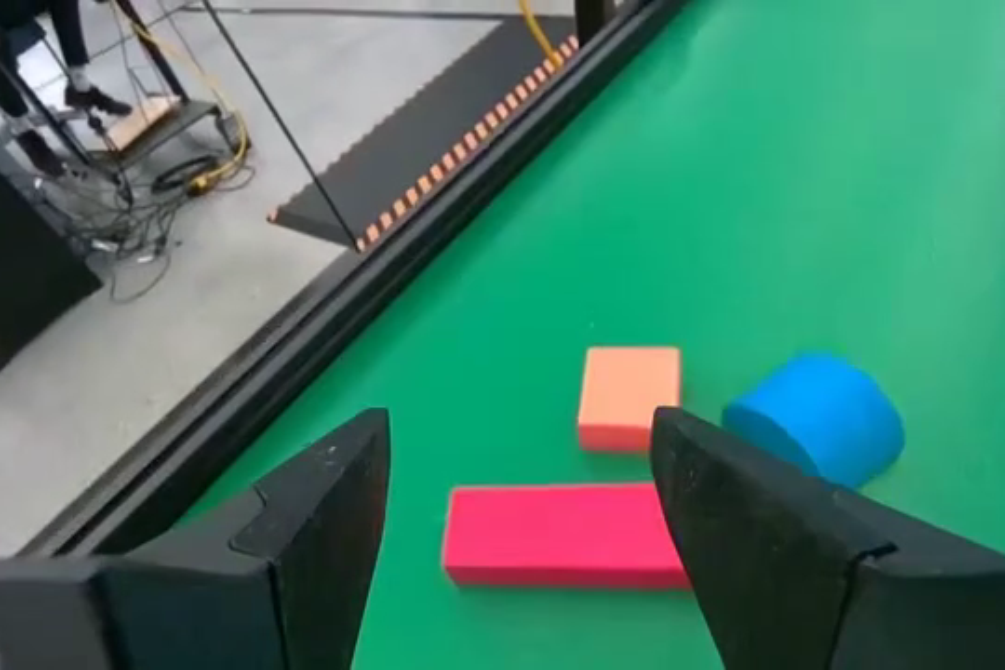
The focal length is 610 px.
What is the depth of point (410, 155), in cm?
220.1
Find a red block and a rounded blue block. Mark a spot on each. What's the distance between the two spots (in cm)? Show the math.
Red block: at (531, 536), depth: about 16.4 cm
Rounded blue block: at (817, 415), depth: about 15.9 cm
Offset in the image plane: about 8.3 cm
Depth offset = 16.4 - 15.9 = 0.5 cm
Distance = sqrt(offset in the image plane^2 + depth offset^2) = sqrt(8.3^2 + 0.5^2) = 8.3 cm
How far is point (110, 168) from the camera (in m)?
2.558
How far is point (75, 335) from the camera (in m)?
1.930
